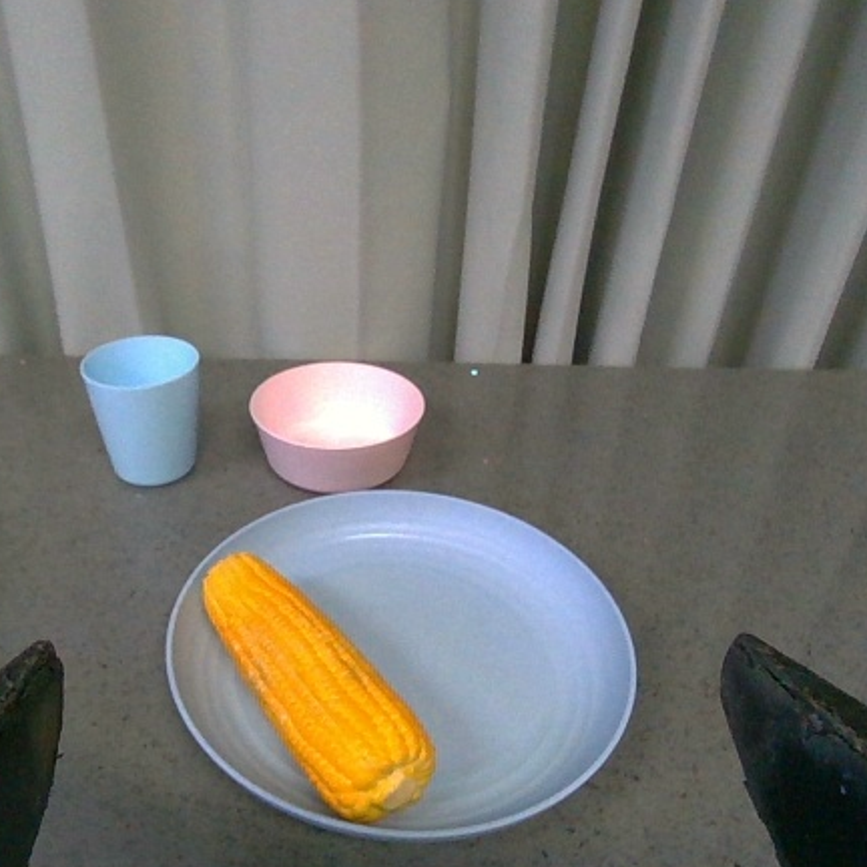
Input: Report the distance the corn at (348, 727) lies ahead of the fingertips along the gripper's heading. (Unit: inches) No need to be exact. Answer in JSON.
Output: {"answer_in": 6}
